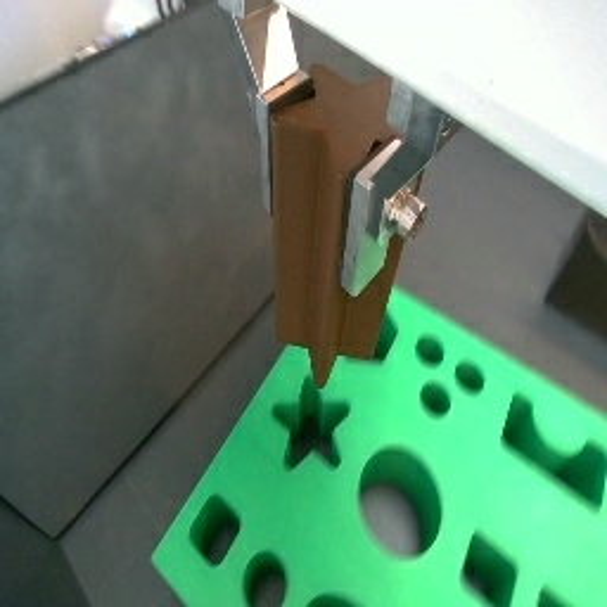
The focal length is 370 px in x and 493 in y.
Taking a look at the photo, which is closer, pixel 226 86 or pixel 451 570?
pixel 451 570

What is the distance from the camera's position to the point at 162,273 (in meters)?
0.317

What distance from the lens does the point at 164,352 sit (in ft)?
1.043

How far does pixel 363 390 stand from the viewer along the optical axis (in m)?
0.275

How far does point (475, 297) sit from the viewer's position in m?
0.377

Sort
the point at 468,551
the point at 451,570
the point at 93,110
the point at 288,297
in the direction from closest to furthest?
the point at 288,297, the point at 451,570, the point at 468,551, the point at 93,110

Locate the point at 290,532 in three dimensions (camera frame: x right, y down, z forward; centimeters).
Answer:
(-0.4, 10.5, 22.9)

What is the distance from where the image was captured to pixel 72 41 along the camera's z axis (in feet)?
2.179

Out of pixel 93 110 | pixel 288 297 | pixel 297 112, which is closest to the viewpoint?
pixel 297 112

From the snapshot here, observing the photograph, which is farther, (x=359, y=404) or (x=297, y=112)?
(x=359, y=404)

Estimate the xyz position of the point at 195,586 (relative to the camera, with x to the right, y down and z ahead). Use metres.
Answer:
(-0.059, 0.124, 0.216)

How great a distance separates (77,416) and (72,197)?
125 millimetres

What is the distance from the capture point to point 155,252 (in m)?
0.314

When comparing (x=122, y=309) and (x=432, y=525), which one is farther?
(x=122, y=309)

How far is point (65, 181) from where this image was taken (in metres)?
0.278

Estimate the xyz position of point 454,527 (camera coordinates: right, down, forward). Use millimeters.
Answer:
(98, 103, 228)

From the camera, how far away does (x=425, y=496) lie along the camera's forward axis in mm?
258

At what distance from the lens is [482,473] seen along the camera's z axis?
0.797 feet

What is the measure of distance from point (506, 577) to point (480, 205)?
1.057 feet

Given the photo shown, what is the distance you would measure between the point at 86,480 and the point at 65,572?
47 millimetres

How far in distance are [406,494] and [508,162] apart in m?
0.375

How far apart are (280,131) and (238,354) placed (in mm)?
243

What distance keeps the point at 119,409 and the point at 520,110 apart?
307 mm
